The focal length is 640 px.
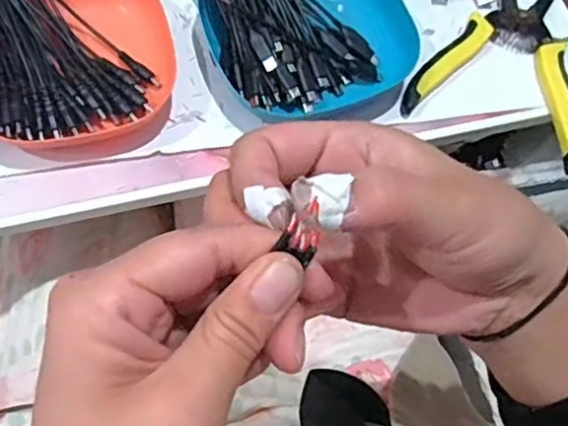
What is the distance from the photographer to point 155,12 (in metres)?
0.424

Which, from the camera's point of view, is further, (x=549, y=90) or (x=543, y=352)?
(x=549, y=90)

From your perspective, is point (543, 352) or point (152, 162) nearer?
point (543, 352)

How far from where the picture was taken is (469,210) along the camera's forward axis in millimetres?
225

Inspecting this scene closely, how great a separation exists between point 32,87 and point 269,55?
0.508 ft

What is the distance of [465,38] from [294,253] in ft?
1.084

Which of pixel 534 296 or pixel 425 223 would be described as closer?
pixel 425 223

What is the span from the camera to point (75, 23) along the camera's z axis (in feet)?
1.396

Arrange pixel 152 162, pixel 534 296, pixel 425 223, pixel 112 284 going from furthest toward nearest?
pixel 152 162
pixel 534 296
pixel 425 223
pixel 112 284

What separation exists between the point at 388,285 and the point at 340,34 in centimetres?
24.7

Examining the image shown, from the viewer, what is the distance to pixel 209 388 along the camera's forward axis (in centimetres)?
18.5

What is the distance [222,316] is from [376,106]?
29.4 centimetres

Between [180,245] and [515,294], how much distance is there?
0.452 ft

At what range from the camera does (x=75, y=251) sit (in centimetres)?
46.3

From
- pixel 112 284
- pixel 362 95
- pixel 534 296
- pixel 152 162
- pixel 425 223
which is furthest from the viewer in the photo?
pixel 362 95

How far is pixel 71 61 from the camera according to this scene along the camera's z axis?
40.7 centimetres

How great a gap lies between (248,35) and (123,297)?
0.915 ft

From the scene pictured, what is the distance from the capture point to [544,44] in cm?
48.1

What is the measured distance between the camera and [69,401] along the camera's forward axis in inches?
6.90

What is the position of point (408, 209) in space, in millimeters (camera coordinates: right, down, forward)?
(38, -1, 205)

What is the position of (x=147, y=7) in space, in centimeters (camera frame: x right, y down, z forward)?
(-9.4, -14.2, 42.5)

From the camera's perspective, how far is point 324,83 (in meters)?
0.428

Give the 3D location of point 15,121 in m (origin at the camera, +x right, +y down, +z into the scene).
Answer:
(-0.166, -0.056, 0.374)
